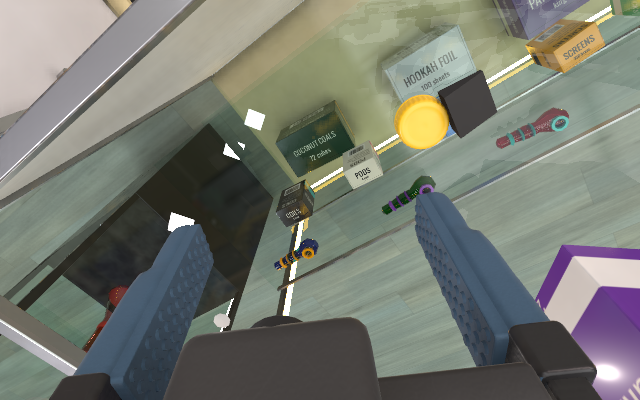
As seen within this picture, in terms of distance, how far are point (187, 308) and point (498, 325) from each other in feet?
0.278

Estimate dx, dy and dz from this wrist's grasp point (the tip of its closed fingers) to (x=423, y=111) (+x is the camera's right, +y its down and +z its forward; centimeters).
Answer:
(6.4, -6.3, 7.6)

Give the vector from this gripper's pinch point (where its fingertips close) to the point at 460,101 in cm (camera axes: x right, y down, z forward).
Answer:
(8.4, -6.7, 7.2)

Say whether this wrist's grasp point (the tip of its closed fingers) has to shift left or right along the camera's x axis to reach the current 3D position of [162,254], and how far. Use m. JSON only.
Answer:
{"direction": "left", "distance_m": 0.046}

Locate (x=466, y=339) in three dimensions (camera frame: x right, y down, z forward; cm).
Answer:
(3.6, 3.4, 8.5)

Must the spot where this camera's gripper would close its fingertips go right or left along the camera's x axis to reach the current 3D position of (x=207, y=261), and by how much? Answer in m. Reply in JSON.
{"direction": "left", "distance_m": 0.037}

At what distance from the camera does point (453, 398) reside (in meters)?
0.052

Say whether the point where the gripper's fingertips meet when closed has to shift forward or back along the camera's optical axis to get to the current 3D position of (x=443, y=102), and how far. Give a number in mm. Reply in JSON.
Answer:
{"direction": "forward", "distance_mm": 78}

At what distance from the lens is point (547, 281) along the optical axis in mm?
273

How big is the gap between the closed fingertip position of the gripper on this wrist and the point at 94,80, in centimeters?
18.4

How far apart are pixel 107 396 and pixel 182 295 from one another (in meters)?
0.035

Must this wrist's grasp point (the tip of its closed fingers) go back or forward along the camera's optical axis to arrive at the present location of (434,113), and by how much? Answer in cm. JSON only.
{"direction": "forward", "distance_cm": 7.7}

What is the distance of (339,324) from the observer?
4.5cm

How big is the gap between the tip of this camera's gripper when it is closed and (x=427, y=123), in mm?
119

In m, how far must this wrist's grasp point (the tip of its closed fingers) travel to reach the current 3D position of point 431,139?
0.121

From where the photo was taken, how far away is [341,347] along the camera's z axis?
42mm

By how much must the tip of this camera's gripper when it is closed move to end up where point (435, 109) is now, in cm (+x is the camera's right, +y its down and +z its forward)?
(7.1, -6.3, 7.5)

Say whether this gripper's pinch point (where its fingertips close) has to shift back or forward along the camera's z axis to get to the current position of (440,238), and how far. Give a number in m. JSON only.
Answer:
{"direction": "back", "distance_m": 0.029}

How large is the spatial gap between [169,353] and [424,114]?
0.177 m

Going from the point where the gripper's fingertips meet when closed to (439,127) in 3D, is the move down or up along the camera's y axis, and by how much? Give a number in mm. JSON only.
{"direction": "up", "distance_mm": 54}
